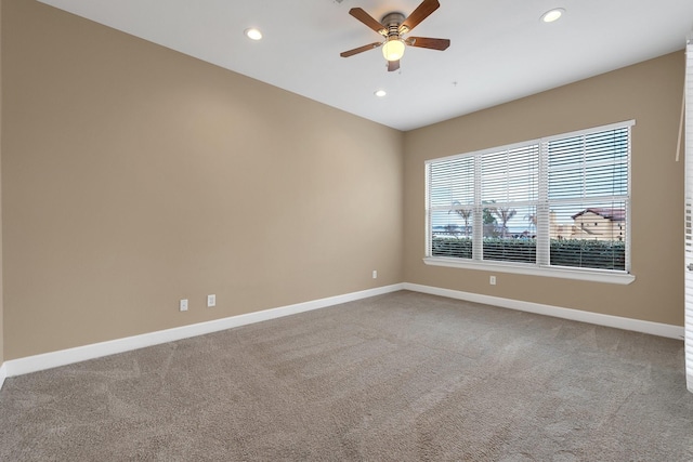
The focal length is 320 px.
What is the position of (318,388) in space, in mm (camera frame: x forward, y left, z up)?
(2252, 197, -1129)

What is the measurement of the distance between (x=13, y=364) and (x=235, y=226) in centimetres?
204

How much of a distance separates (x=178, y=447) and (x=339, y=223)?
338cm

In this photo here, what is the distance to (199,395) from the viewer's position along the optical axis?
7.07ft

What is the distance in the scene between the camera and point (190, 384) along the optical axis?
7.56ft

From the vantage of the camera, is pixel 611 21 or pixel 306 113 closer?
pixel 611 21

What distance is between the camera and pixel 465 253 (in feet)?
16.5

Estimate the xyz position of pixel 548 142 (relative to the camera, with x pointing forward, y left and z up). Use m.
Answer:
(4.06, -2.60, 1.14)

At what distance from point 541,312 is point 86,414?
467cm

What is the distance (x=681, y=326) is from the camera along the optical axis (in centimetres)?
314

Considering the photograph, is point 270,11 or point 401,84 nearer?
point 270,11

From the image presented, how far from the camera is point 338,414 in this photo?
6.34 feet

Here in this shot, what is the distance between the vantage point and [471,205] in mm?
4949

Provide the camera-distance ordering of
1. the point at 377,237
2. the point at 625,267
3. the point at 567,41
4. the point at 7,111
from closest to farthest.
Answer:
the point at 7,111, the point at 567,41, the point at 625,267, the point at 377,237

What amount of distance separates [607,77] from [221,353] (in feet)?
16.5

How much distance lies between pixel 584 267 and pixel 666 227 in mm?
865

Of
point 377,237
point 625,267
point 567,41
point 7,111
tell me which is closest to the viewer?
point 7,111

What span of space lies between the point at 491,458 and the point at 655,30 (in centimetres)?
375

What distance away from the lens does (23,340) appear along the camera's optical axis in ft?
8.04

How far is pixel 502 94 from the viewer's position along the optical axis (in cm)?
413

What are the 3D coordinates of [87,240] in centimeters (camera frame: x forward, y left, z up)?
(269, 221, -8)

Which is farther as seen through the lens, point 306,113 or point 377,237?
point 377,237

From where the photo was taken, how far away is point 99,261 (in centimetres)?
275
